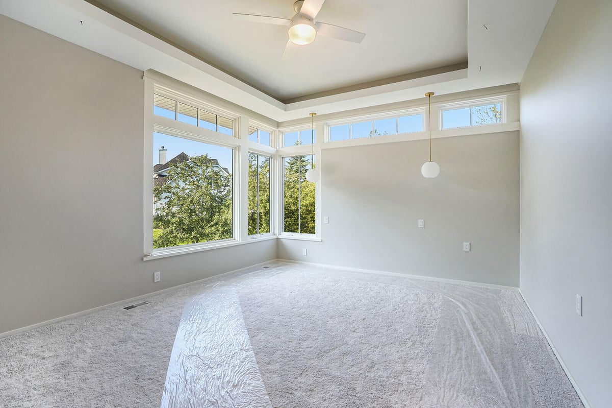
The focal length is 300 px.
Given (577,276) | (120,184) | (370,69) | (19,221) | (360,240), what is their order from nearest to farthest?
(577,276), (19,221), (120,184), (370,69), (360,240)

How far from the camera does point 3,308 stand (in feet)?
7.93

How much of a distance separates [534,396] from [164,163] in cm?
408

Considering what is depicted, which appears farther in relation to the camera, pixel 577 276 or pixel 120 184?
pixel 120 184

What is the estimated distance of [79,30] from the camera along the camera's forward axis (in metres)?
2.62

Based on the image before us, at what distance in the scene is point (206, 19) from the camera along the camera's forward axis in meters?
2.82

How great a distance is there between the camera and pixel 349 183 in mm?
4984

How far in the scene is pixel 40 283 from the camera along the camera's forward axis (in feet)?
8.64

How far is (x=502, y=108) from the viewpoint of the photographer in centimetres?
403

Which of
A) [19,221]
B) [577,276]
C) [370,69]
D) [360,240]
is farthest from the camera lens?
[360,240]

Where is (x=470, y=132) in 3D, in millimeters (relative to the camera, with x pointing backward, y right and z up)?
(-4082, 2257, 987)

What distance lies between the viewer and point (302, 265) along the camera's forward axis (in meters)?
5.32

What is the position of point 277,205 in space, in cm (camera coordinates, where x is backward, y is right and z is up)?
(-572, -55, -2)

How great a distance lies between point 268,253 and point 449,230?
3.07 meters

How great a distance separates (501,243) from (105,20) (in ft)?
16.2

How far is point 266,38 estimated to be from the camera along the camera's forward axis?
10.2 ft

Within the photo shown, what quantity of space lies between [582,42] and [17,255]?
4.35m

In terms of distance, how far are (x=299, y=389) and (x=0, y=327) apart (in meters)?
2.50

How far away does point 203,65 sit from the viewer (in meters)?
3.43

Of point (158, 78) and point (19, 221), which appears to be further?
point (158, 78)

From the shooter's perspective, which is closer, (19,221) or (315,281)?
(19,221)

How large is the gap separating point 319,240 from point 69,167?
3.62 meters

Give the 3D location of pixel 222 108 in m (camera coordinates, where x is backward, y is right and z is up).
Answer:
(-4.48, -1.26, 1.44)
